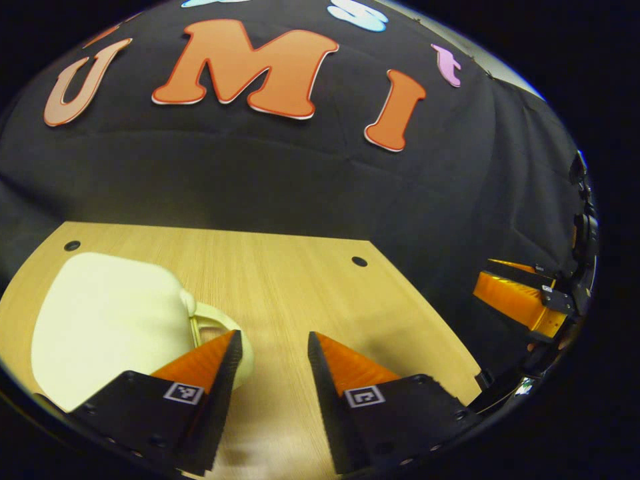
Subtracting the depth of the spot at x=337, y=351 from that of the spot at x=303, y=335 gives twenty-four centimetres.
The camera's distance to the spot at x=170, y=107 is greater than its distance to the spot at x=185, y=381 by twenty centimetres.
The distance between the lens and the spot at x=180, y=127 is thirty centimetres.
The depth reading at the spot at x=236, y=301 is thirty-four centimetres.
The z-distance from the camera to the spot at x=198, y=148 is thirty-four centimetres.
